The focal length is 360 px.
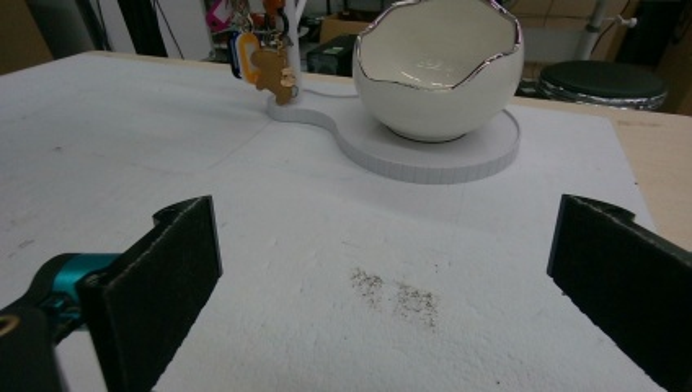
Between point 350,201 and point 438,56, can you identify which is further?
point 438,56

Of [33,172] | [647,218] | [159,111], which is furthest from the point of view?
[159,111]

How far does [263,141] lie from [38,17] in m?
1.827

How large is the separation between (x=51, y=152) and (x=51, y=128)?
65mm

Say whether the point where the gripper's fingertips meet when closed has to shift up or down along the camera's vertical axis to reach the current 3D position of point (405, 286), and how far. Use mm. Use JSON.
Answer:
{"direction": "down", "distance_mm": 42}

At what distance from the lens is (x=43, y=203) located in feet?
0.875

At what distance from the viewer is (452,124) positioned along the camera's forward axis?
266mm

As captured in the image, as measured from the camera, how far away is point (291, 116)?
14.37 inches

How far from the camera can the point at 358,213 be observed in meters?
0.249

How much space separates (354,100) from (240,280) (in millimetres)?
236

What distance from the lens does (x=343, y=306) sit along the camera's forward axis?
7.44 inches

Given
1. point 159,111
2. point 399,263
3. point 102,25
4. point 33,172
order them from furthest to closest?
point 102,25
point 159,111
point 33,172
point 399,263

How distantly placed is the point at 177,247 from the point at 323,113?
11.45 inches

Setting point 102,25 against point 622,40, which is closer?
point 102,25

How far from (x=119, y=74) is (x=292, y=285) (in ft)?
1.624

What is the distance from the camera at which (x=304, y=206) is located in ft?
0.844

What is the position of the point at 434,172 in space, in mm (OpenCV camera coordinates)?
(69, -19, 271)

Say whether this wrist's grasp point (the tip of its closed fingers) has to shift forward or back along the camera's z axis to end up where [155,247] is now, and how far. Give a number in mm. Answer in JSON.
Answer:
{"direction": "back", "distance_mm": 47}

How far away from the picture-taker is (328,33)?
2.562m

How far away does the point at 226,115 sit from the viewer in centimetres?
38.7

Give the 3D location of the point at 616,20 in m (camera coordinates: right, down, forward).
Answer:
(1.127, -0.732, 1.460)

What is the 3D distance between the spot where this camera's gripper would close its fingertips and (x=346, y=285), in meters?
0.097

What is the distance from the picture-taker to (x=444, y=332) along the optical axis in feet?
0.574

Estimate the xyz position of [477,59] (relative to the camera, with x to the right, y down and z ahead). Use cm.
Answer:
(11.5, -11.9, 30.6)

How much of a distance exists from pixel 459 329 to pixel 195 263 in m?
0.142

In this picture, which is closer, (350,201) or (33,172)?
(350,201)

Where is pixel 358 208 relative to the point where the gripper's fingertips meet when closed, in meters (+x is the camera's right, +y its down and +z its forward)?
(0.001, 0.000, 0.141)
